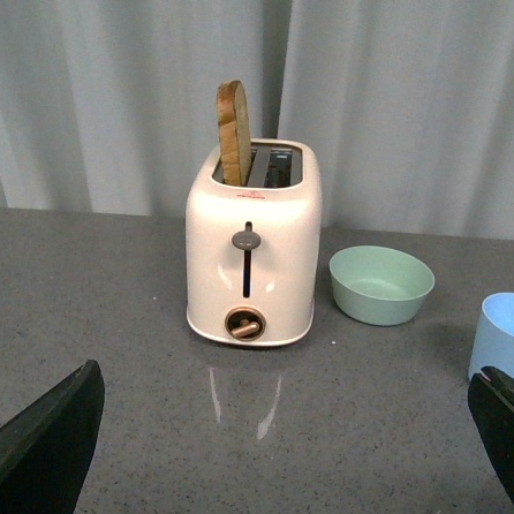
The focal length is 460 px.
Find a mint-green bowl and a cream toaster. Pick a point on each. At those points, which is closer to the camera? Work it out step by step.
Mint-green bowl: pixel (382, 285), depth ≈ 58.8 cm
Cream toaster: pixel (254, 233), depth ≈ 38.3 cm
Compare the depths: 38.3 < 58.8
Closer to the camera: cream toaster
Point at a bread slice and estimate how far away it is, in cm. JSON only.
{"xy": [233, 118], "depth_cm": 42.3}
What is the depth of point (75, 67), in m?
0.634
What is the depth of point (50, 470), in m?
0.078
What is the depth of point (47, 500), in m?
0.078
